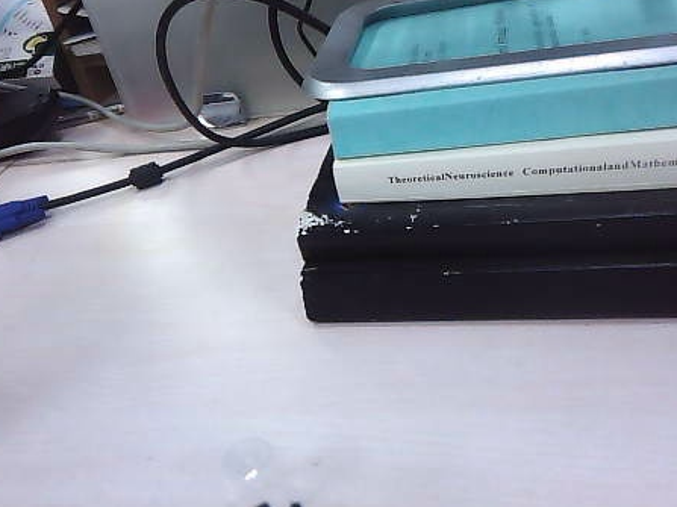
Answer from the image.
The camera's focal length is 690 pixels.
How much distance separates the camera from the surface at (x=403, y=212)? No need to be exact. 33 cm
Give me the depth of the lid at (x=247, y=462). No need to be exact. 28 cm
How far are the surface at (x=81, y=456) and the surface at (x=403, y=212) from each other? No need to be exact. 18 cm
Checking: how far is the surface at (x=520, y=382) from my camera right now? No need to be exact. 29 cm
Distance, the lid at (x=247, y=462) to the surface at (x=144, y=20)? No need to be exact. 41 cm
